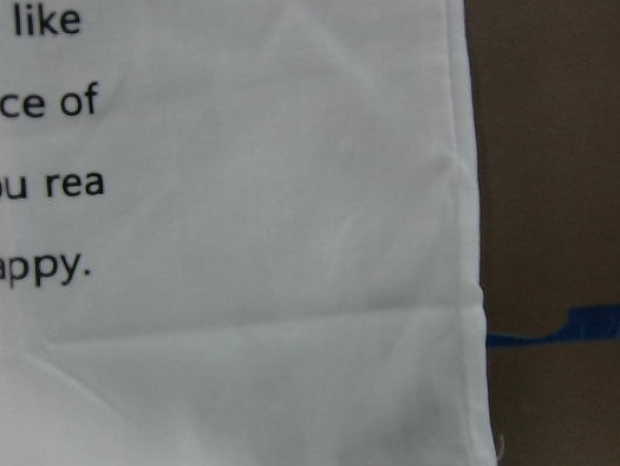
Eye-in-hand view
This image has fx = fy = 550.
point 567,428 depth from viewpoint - 151 mm
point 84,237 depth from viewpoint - 151 mm
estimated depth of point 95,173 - 150 mm
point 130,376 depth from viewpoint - 152 mm
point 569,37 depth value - 145 mm
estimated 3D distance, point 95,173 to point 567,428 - 148 mm
